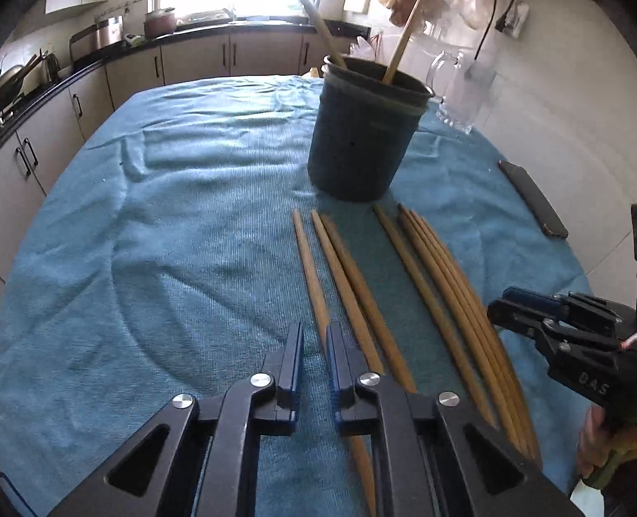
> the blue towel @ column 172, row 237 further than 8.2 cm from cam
Yes
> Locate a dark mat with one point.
I'd need a view that shows the dark mat, and this one doesn't.
